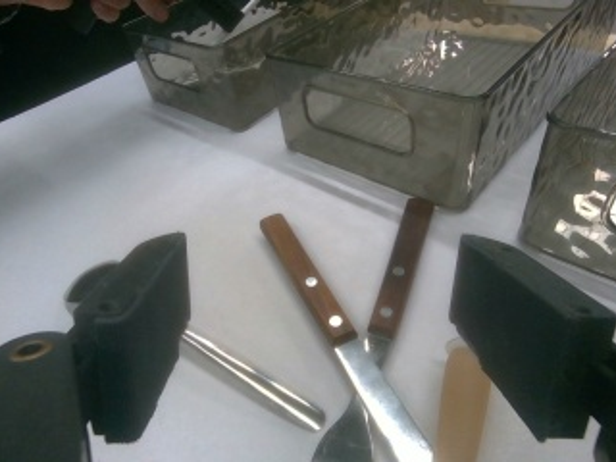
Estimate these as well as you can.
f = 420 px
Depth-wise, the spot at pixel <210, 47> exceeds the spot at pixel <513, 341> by 0.235 metres.
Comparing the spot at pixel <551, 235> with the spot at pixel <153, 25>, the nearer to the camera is the spot at pixel <551, 235>.
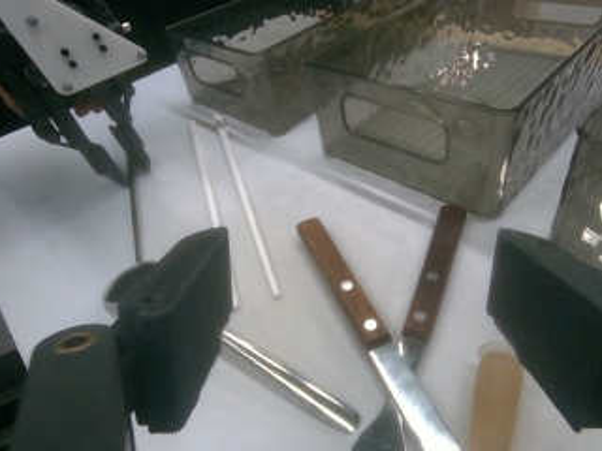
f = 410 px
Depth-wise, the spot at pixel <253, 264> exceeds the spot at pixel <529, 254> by 0.179 metres.
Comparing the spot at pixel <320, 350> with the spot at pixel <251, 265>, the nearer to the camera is the spot at pixel <320, 350>.
